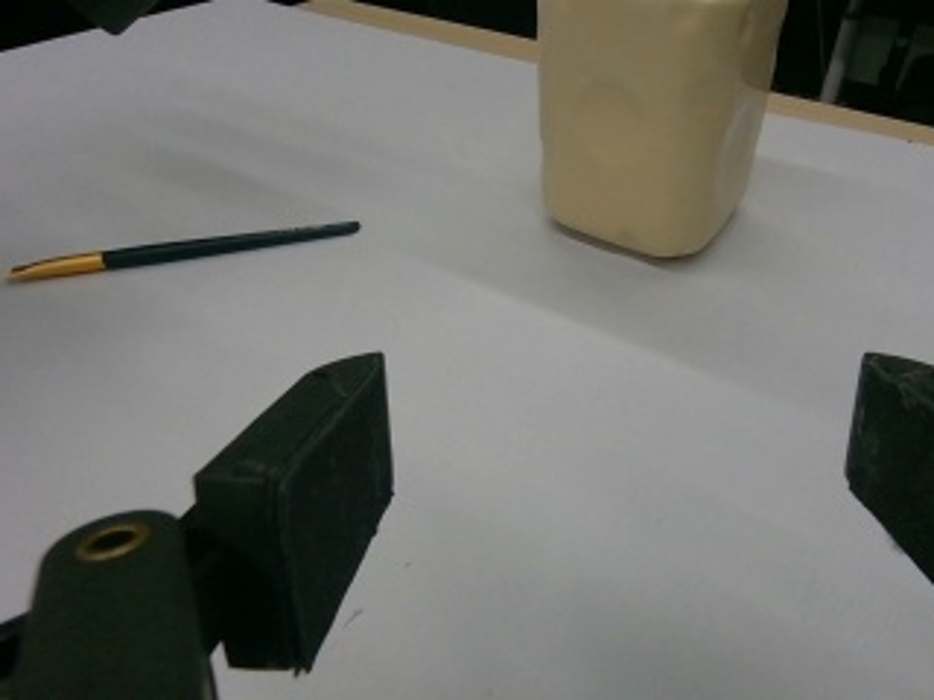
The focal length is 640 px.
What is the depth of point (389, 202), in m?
0.323
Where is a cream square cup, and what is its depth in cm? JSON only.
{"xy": [655, 118], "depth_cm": 23.7}
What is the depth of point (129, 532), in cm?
6.2
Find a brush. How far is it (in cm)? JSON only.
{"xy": [188, 252], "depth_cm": 28.3}
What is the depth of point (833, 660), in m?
0.162
